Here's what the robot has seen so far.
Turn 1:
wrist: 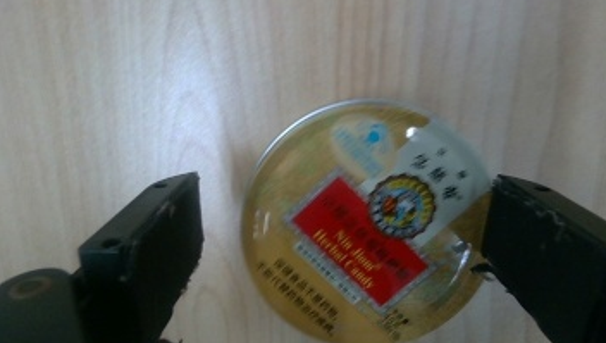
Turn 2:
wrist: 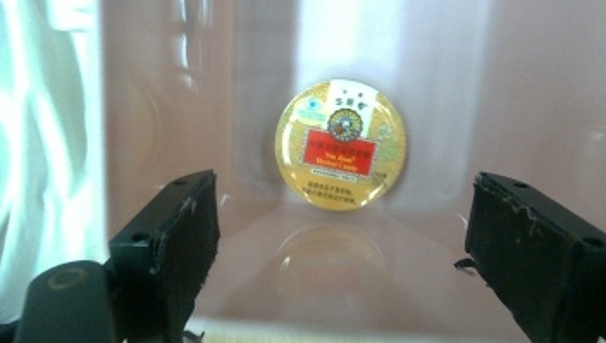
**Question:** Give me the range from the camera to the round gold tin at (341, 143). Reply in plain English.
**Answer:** The round gold tin at (341, 143) has a depth from the camera of 8.0 inches.

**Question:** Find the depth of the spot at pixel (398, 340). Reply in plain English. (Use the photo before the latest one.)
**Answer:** Measured from the camera, the spot at pixel (398, 340) is 4.3 inches away.

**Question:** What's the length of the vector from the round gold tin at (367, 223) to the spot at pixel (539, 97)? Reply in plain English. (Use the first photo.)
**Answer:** Taking depth into account, the round gold tin at (367, 223) and the spot at pixel (539, 97) are 2.7 inches apart.

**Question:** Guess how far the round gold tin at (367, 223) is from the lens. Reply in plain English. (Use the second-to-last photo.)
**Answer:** The photo places the round gold tin at (367, 223) at a depth of 4.0 inches.

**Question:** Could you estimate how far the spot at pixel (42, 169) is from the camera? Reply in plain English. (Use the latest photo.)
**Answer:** Measured from the camera, the spot at pixel (42, 169) is 9.6 inches away.

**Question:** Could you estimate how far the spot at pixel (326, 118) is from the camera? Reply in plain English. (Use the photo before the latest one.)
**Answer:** Looking through the camera, the spot at pixel (326, 118) is about 3.9 inches away.

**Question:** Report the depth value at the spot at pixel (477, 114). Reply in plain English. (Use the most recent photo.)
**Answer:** In camera coordinates, the spot at pixel (477, 114) has a depth of 8.6 inches.

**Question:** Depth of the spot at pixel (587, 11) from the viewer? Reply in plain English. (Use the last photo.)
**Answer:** The spot at pixel (587, 11) has a depth from the camera of 8.0 inches.

